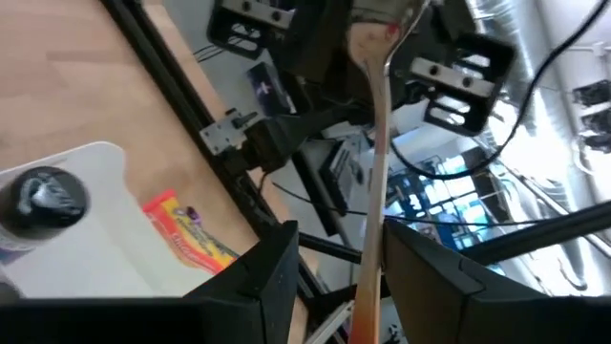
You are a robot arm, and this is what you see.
Input: Project the fingertip-to-metal spoon vector onto the approach axis: how long is it in meters? A rough figure will do. Digits only.
Output: 0.06
Input: Sideways and up-down adjustment to point the claw at the metal spoon in meters? A rough figure will do.
Output: 0.02 to the right, then 0.07 up
